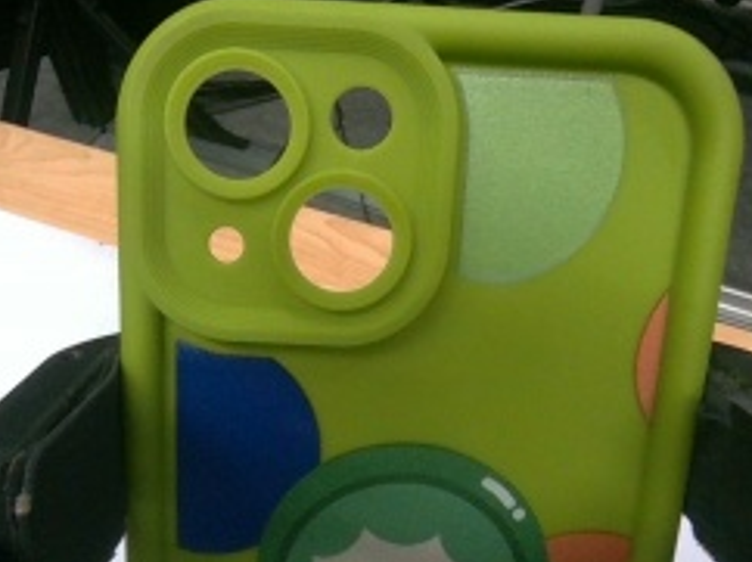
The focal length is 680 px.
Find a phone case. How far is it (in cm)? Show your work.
Location: (411, 377)
Edges: (125, 353), (706, 353)
Apparent size = 706 − 125 = 581 px
Real size ≈ 6.8 cm
Distance from the camera = focal length × real size ÷ apparent size = 680 × 6.8 ÷ 581 = 8.0 cm
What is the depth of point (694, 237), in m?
0.075
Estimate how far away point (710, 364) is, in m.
0.081
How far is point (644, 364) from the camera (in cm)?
7.9
